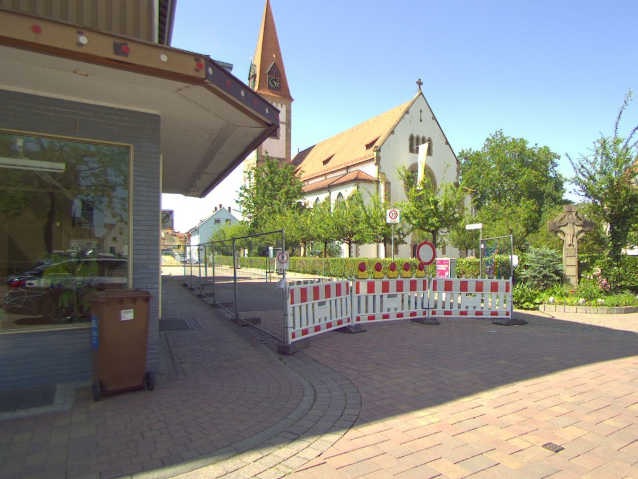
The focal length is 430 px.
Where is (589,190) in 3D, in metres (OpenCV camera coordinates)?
(8.37, -1.44, 12.89)

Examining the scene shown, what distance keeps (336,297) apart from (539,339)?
3877 mm

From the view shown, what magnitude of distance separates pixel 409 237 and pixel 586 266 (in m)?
33.2

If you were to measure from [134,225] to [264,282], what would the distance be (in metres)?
17.8

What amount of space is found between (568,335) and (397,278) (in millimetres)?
3585

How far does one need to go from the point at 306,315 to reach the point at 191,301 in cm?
702

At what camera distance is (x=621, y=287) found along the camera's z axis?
1281cm

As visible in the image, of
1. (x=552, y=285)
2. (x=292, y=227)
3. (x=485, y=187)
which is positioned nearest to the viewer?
(x=552, y=285)

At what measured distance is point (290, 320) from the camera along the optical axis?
7.31m

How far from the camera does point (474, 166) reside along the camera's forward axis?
64403 mm

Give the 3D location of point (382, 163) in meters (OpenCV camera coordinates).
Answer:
(6.69, -7.67, 45.29)

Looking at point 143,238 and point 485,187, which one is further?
point 485,187

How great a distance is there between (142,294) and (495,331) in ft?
22.1

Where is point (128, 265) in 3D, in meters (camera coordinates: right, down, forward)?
(-2.32, 0.31, 5.36)

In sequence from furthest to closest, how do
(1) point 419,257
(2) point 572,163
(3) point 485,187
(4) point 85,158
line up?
(3) point 485,187 > (2) point 572,163 > (1) point 419,257 > (4) point 85,158

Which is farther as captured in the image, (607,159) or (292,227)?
(292,227)

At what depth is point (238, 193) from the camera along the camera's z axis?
46051mm

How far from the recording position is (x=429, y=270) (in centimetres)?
1612

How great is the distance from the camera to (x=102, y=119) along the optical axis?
206 inches

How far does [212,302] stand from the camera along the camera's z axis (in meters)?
13.5

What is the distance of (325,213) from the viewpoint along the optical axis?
25.0 metres

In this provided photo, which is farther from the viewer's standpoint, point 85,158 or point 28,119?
point 85,158

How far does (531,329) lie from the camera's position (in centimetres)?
879
